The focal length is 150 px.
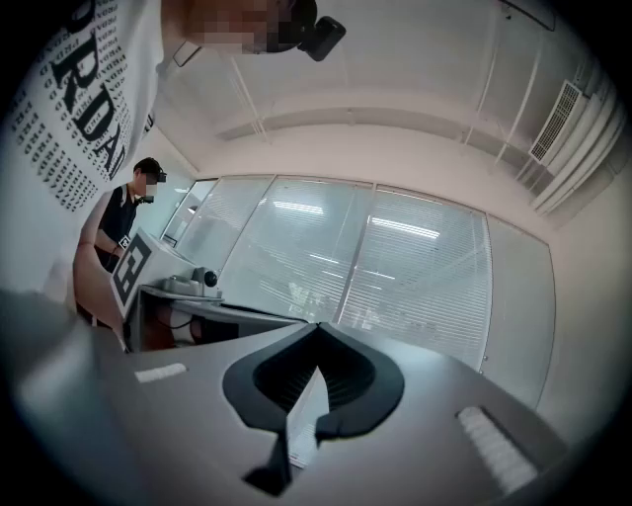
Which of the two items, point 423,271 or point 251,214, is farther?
point 251,214

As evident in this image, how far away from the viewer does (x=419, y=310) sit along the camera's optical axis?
2.525 feet

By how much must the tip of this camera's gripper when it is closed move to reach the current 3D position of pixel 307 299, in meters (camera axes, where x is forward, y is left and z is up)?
(0.865, 0.057, -0.279)

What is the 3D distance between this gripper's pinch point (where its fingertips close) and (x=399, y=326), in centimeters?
92.3

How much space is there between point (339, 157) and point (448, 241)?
3.991 feet

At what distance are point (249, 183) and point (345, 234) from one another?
4.315ft

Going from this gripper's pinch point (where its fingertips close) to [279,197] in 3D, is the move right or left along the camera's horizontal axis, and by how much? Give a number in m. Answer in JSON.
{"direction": "left", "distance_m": 0.351}

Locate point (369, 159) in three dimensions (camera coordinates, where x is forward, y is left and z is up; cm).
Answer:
(123.2, -49.4, 85.4)

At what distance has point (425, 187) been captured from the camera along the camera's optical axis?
1008 millimetres

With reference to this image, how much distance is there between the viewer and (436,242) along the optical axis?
88.0 cm

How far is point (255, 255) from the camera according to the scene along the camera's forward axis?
1202 millimetres

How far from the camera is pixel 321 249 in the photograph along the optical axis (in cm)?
107.3

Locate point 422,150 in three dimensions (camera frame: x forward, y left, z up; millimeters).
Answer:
(1126, -1034, 984)

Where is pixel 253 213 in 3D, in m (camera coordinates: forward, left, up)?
(1.379, 0.627, 0.360)

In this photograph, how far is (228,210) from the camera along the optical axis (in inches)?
59.33

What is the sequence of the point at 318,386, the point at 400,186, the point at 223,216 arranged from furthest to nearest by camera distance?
the point at 223,216
the point at 400,186
the point at 318,386

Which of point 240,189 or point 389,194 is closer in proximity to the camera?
point 389,194

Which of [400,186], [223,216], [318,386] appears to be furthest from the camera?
[223,216]

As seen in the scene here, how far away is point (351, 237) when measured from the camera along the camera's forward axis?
3.439 feet

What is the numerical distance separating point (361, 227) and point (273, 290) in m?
0.80

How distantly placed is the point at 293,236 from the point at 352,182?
69.2cm

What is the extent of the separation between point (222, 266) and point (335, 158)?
4.947 ft

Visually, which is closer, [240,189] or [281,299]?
[281,299]

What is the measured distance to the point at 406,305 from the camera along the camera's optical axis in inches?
31.51

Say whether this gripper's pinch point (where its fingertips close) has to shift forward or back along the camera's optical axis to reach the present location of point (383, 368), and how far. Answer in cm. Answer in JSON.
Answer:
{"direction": "back", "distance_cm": 4.9}

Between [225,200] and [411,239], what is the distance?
1.96m

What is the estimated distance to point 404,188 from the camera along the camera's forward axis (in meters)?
1.07
